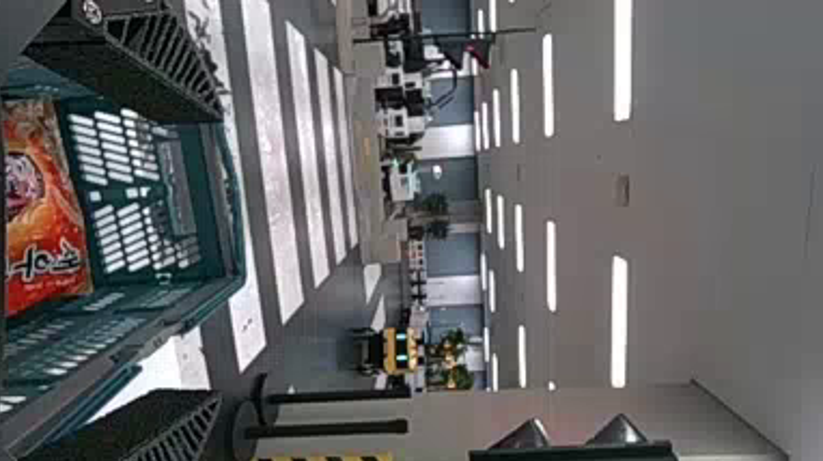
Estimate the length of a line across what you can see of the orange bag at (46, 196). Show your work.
Actual size ≈ 16.7 cm
Opposite edges: (46, 99), (48, 300)
Apparent size = √((48 - 46)² + (300 - 99)²) = 201 px
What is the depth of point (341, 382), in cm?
498.6
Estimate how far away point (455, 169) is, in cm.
1167.9
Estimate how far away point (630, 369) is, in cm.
396.4
